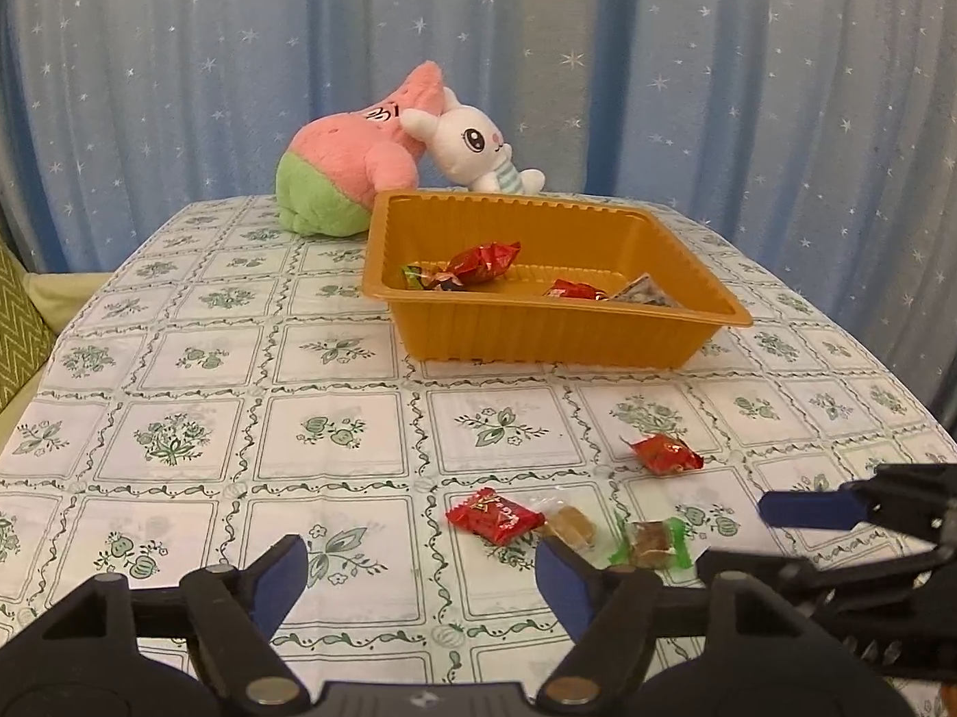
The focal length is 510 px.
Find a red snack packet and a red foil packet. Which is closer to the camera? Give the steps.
Red snack packet: at (492, 517), depth ≈ 23.0 cm
Red foil packet: at (663, 455), depth ≈ 25.8 cm
Compare the depths: 23.0 < 25.8
Closer: red snack packet
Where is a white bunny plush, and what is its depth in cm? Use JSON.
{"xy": [465, 142], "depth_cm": 49.1}
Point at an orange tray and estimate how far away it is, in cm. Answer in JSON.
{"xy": [602, 244], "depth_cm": 45.5}
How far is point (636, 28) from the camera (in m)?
0.604
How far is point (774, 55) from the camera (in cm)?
55.6
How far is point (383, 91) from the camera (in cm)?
72.1
